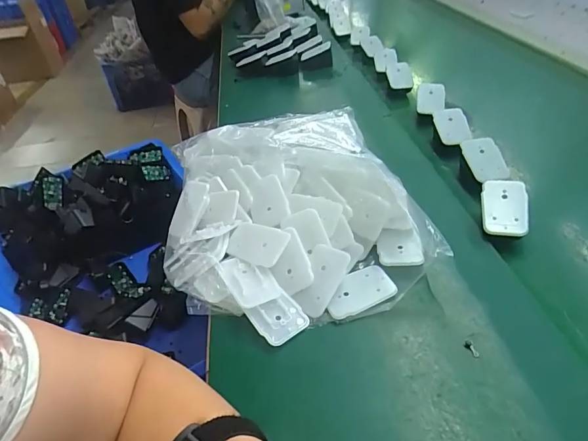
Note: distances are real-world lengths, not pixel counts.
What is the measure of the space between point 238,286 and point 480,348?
21.6 centimetres

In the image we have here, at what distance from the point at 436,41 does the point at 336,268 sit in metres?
1.07

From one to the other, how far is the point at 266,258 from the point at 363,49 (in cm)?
65.6

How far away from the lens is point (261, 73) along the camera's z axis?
84.2cm

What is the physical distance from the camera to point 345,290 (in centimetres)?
37.5

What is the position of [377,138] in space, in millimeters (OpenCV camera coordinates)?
(137, -135, 654)

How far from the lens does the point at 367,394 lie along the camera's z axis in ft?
1.02

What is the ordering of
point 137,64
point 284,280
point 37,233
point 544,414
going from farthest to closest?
point 137,64
point 37,233
point 284,280
point 544,414

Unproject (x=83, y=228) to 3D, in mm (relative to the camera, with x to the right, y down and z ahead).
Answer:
(-380, 15, 714)

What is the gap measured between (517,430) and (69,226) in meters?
0.73

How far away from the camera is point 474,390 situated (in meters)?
0.30

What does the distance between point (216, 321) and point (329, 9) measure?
993 mm

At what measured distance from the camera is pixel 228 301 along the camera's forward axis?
1.249ft

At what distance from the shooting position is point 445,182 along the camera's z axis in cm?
48.6

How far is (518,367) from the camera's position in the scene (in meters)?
0.31

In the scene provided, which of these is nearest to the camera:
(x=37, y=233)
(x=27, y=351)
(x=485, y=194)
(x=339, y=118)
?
(x=27, y=351)

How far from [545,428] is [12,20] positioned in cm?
264.3

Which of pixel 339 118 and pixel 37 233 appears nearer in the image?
pixel 339 118

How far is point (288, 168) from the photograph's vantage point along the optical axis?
470 mm

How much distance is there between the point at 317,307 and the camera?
0.37 metres

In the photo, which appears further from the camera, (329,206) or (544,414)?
(329,206)

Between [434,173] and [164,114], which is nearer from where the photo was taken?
[434,173]

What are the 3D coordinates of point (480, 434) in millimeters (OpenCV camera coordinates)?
(130, 150, 277)
